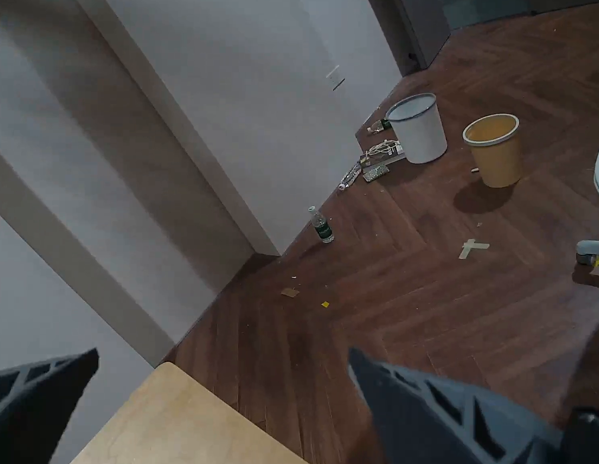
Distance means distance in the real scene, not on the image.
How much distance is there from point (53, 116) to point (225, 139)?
0.701 m

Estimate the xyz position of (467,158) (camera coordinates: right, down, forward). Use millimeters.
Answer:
(756, -327, 1834)

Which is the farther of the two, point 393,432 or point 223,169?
point 223,169

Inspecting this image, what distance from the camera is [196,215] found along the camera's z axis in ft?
5.867

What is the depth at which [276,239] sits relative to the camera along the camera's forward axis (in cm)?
189.1

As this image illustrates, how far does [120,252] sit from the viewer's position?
1.530 meters

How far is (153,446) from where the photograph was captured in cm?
34.4

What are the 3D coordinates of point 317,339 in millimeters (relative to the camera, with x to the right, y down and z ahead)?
(73, 380, 1385)

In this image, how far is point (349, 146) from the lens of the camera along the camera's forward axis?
2.263 m

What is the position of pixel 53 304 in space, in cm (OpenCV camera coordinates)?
(-82.0, 24.4, 117.2)

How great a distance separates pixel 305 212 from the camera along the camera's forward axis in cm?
203.1

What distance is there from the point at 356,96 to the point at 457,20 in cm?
166.9

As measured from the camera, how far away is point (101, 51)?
1448 millimetres

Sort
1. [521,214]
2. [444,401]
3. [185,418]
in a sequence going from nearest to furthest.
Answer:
[444,401], [185,418], [521,214]

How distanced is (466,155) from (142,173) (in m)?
1.444

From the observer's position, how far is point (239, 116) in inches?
67.61

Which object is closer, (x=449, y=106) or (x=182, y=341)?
(x=182, y=341)

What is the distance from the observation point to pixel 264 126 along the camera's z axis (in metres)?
1.820

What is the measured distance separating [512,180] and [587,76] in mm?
906

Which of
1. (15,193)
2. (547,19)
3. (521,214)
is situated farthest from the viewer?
(547,19)

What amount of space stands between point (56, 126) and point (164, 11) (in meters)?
0.627

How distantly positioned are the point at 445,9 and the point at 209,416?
461.0 centimetres
